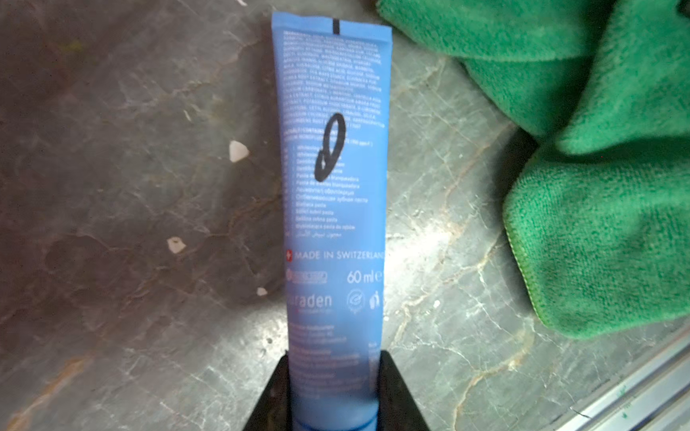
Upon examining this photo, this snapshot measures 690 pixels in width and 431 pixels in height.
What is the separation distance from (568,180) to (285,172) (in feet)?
0.44

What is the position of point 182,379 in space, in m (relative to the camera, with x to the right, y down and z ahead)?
(-0.079, 0.074, 0.126)

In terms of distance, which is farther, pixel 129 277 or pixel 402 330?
pixel 402 330

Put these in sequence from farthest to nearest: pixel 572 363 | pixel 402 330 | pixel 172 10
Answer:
pixel 572 363 > pixel 402 330 > pixel 172 10

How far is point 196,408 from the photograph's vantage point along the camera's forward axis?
0.13m

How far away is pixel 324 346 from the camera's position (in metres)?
0.08

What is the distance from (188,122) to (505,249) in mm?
177

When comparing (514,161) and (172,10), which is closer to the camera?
(172,10)

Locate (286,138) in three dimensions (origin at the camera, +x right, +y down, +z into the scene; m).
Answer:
(-0.020, -0.024, 0.087)

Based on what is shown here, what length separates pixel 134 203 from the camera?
11.3 centimetres

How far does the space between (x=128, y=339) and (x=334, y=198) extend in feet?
0.39

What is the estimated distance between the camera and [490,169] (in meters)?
0.15

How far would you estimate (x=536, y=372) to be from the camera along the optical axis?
6.94 inches

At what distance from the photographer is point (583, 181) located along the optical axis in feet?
0.42

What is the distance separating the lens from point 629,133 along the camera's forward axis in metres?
0.12

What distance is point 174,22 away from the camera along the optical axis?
0.11 meters

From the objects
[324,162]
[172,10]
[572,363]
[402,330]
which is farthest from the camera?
[572,363]

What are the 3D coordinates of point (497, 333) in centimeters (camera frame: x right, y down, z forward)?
(9.2, 6.7, 16.5)

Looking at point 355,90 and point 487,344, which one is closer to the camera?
point 355,90

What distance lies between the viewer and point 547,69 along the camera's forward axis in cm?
13.0

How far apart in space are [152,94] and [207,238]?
0.06 metres

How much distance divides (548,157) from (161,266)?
192 millimetres
